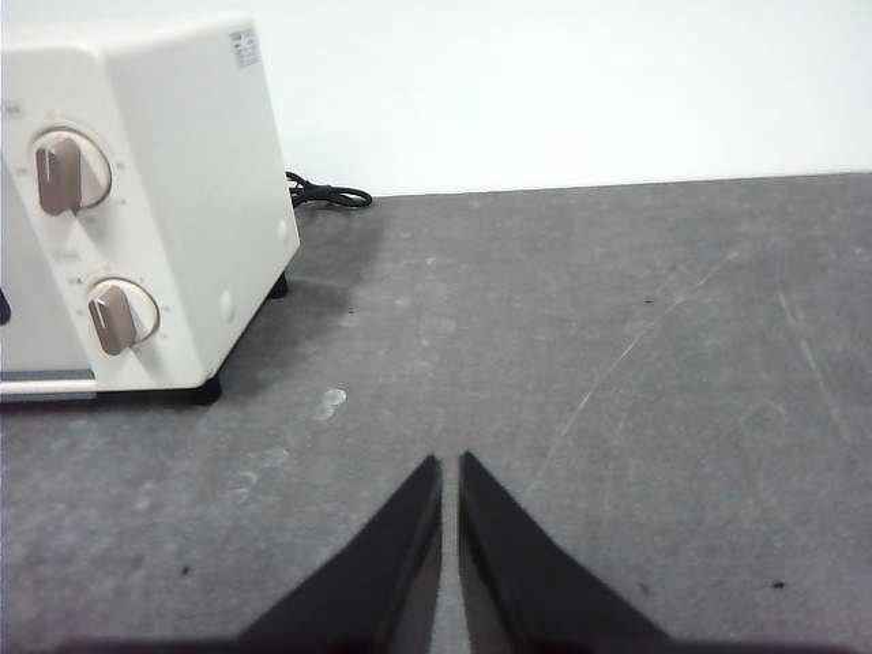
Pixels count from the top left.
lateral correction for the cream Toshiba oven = left
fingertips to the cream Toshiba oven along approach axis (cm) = 19.3
